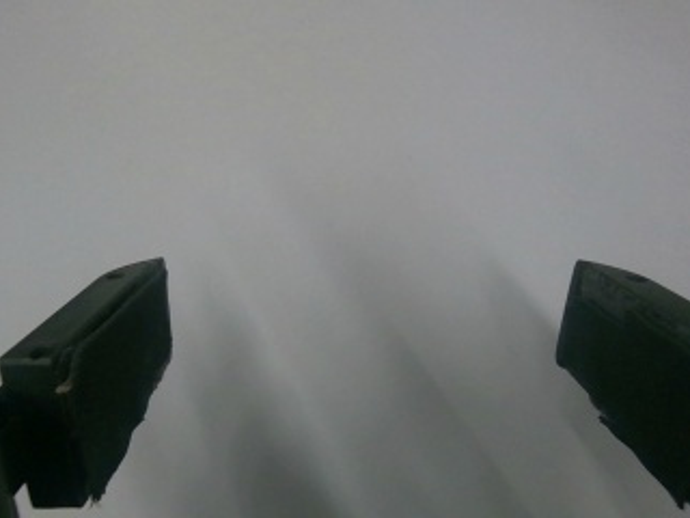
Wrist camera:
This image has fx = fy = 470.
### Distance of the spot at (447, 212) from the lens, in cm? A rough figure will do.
16 centimeters.

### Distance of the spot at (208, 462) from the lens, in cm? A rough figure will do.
12 centimeters.

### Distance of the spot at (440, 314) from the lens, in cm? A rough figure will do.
14 centimeters.

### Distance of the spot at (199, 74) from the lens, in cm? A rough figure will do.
19 centimeters.

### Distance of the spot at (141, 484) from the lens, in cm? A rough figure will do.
11 centimeters.

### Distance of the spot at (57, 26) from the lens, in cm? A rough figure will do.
20 centimeters.

